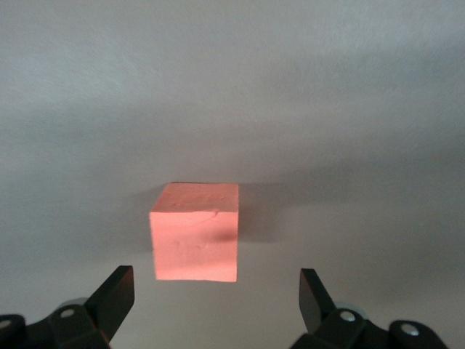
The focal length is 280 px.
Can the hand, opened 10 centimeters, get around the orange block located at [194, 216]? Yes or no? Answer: yes
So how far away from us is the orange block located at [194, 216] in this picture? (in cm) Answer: The depth is 19.6 centimeters.
